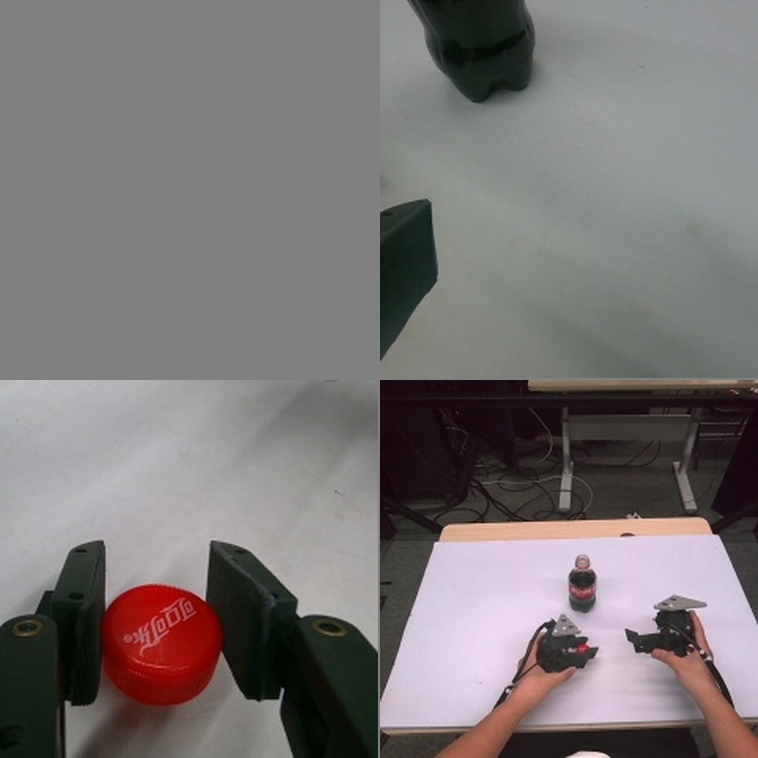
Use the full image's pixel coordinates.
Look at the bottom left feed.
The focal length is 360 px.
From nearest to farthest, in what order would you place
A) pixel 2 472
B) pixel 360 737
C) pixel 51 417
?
pixel 360 737
pixel 2 472
pixel 51 417

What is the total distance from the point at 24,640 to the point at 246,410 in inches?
6.81

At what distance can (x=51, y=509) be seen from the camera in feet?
0.423

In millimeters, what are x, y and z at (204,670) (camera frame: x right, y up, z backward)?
(3, -22, -80)

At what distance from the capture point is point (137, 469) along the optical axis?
0.152 m

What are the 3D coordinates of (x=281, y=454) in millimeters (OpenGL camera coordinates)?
(43, 55, -182)

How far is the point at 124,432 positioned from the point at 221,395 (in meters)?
0.064

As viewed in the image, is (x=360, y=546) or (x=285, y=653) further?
(x=360, y=546)

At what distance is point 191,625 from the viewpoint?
0.085 m

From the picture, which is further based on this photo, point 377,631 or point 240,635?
point 377,631

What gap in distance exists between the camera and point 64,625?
0.073 m

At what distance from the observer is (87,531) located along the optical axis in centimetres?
12.9

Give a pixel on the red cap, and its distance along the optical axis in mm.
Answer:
(161, 643), 80 mm

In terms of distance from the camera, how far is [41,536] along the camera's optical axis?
122mm

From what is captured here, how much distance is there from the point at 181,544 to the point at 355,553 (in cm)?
7.4

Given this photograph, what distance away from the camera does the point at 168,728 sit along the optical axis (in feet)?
0.336

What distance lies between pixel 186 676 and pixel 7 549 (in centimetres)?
7.8

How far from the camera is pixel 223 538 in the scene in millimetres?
145
